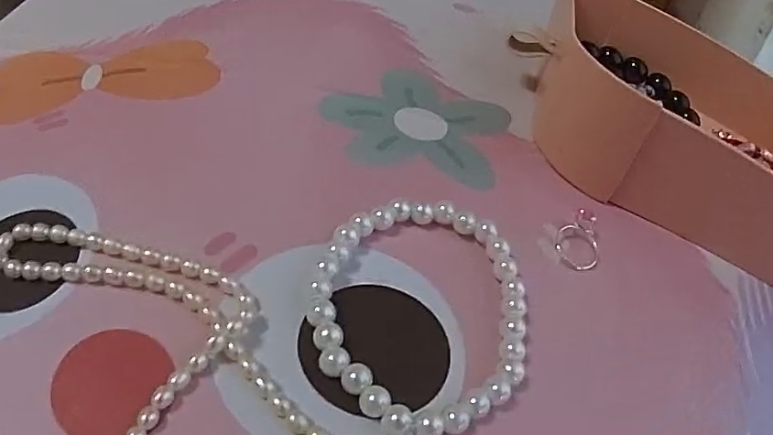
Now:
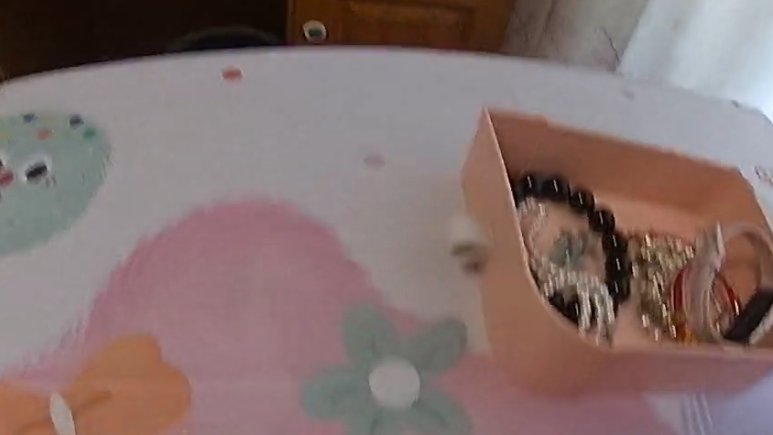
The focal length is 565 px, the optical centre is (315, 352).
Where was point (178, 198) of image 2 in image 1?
out of view
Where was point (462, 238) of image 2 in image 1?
[525, 32]
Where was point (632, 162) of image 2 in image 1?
[713, 67]
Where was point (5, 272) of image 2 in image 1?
out of view
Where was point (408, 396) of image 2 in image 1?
[431, 135]
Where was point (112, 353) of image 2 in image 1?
[163, 48]
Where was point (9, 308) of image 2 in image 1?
[92, 16]
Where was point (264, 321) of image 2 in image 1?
[312, 57]
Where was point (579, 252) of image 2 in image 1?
hidden
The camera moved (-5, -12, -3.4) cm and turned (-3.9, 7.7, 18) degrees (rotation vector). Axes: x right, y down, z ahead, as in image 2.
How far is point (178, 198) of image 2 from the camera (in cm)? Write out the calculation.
Same point in image 1: out of view, so can't triangulate
Depth ≈ 27.6 cm
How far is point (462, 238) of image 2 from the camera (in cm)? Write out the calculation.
Same point in image 1: (525, 32)
Lens distortion: too large to triangulate
Depth ≈ 23.6 cm
